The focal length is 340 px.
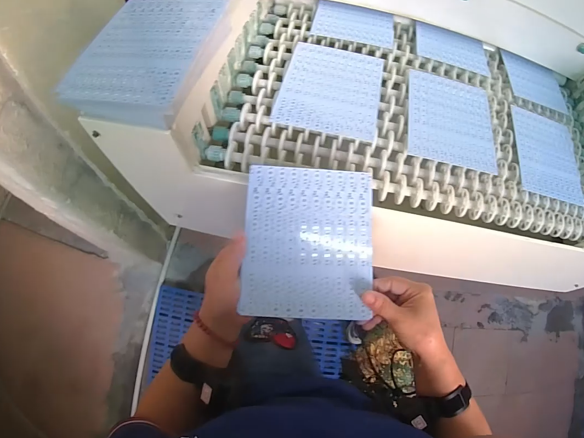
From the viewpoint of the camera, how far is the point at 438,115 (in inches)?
18.37

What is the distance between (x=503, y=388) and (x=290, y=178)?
1429 millimetres

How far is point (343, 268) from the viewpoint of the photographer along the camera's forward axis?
1.242 ft

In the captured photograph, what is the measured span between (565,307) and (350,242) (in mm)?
1585

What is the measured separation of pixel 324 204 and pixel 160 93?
221mm

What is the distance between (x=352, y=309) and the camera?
1.207 feet

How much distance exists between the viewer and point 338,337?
1.22m

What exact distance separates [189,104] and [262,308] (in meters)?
0.25

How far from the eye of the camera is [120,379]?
1.18 m

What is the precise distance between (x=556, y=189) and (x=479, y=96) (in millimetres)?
209

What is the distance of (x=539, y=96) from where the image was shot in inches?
19.56

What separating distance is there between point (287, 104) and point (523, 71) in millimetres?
492

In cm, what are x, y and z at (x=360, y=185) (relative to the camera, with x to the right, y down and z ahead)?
(8.3, -4.0, 40.1)

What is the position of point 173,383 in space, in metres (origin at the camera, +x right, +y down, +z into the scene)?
(-0.148, 0.197, 0.354)

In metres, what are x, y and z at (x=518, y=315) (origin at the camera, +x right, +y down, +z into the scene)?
(1.016, 0.461, 1.238)

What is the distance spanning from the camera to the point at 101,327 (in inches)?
46.86

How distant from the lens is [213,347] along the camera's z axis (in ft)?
1.21

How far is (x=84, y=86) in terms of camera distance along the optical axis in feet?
0.94
